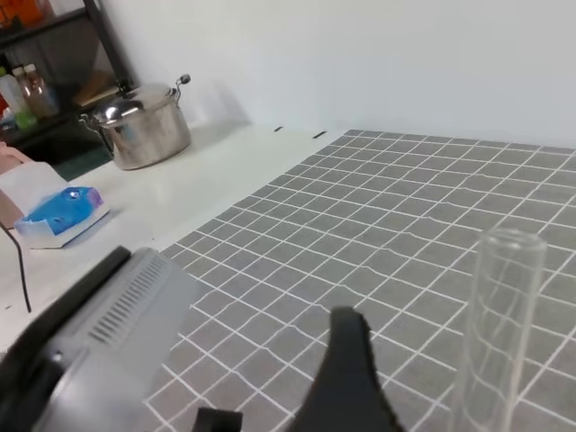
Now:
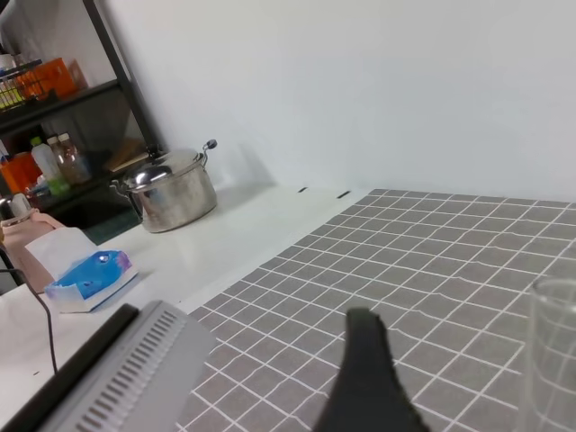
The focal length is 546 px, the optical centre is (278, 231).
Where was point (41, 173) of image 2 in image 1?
[7, 105]
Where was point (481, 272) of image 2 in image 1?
[450, 212]
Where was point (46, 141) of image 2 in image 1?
[11, 72]
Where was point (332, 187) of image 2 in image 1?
[308, 127]
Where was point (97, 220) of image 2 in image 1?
[67, 156]
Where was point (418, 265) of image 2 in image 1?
[390, 205]
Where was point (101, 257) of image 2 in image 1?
[71, 193]
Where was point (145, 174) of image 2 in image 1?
[115, 108]
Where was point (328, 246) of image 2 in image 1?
[302, 185]
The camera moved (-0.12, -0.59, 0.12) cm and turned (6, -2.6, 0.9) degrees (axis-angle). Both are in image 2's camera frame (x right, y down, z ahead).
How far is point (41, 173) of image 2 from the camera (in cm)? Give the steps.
Same point in image 1: (7, 105)
Lens distortion: small
Corrected for the turn = (7, 105) rotated by (-6, 2.6, -0.9) degrees = (40, 170)
Disparity in y = 170 - 173 = -3 px, too small to triangulate
Depth ~ 182.8 cm
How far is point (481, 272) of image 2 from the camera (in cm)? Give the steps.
Same point in image 1: (450, 212)
Lens distortion: small
Corrected for the turn = (450, 212) rotated by (-6, 2.6, -0.9) degrees = (478, 266)
Disparity in y = 266 - 272 = -6 px, too small to triangulate
Depth ~ 67.4 cm
